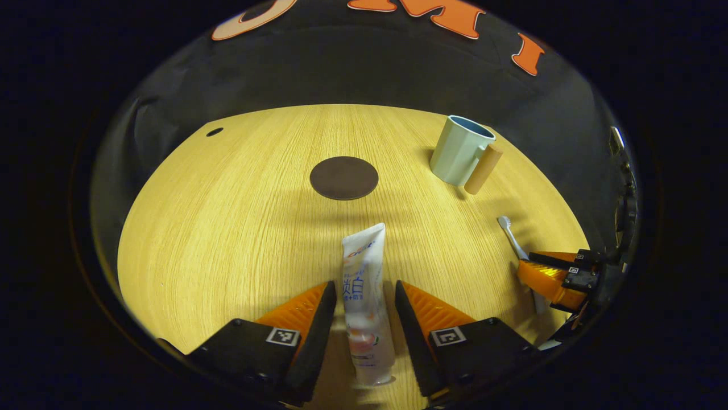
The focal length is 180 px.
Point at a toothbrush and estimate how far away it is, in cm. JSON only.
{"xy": [505, 225], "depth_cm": 19.2}
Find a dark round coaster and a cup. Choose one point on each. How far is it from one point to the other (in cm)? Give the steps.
Dark round coaster: at (343, 177), depth ≈ 22.0 cm
Cup: at (457, 150), depth ≈ 19.7 cm
Offset in the image plane ≈ 14.8 cm
Depth offset = 22.0 - 19.7 = 2.3 cm
Distance = √(offset in the image plane² + depth offset²) = √(14.8² + 2.3²) = 15.0 cm
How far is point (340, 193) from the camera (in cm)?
20.2
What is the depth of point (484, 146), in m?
0.178
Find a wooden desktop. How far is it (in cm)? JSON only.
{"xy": [227, 216], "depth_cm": 16.5}
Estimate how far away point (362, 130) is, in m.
0.331
